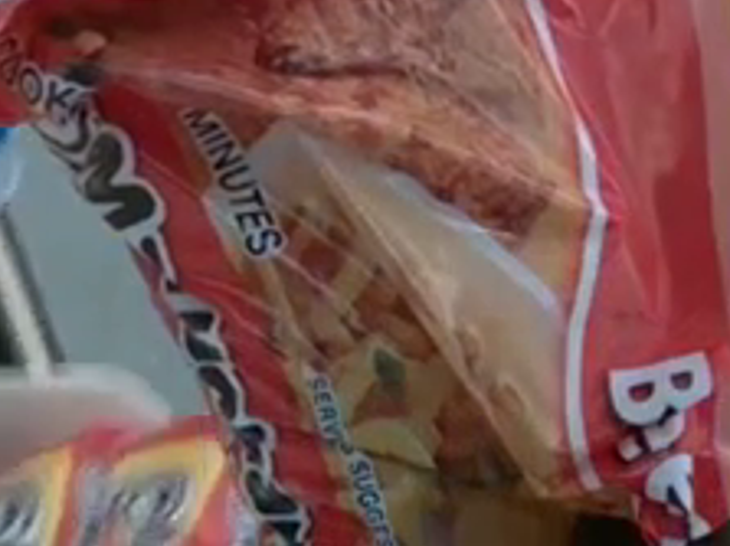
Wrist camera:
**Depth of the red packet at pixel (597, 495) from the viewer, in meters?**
0.096 m

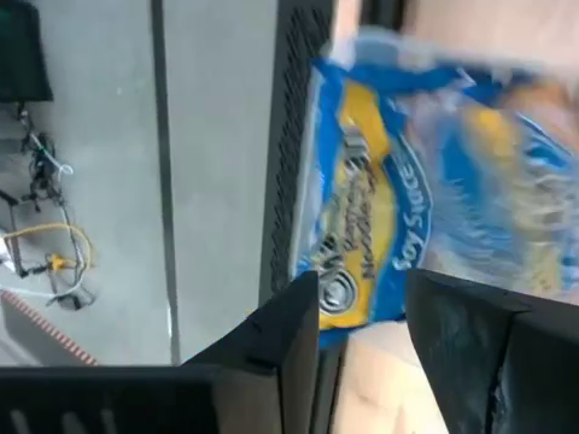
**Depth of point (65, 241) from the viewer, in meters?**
2.346 m

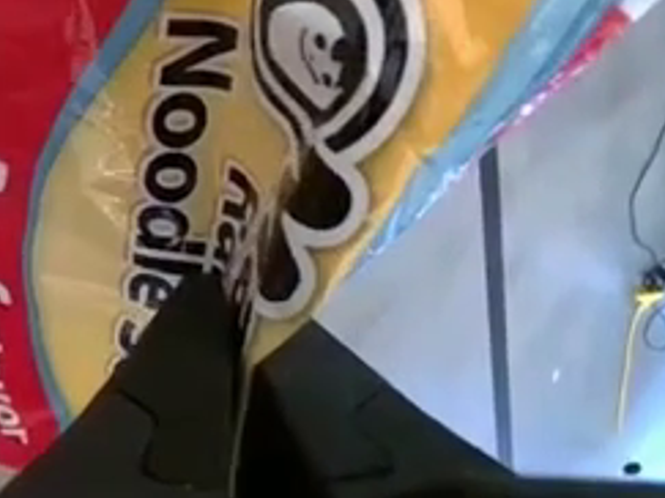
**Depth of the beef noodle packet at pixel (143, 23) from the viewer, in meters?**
0.091 m

